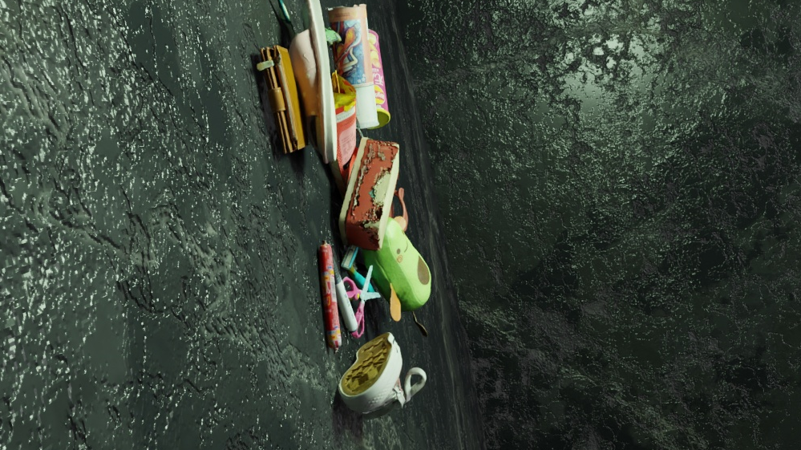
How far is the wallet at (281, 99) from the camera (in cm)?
92.3
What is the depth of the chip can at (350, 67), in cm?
130.9
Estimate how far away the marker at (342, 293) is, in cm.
105.0
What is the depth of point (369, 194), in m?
1.13
